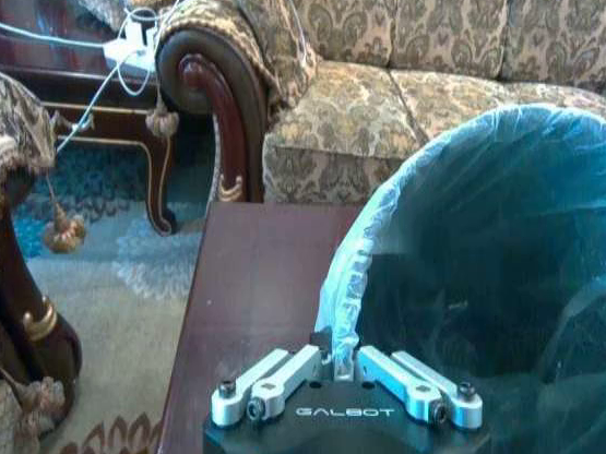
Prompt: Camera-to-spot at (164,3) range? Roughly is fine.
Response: 1.3 m.

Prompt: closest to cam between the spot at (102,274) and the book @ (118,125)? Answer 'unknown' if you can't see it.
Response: unknown

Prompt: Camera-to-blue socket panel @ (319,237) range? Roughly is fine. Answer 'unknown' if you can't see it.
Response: unknown

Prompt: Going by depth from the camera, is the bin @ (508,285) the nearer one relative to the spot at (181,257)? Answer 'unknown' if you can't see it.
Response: Yes.

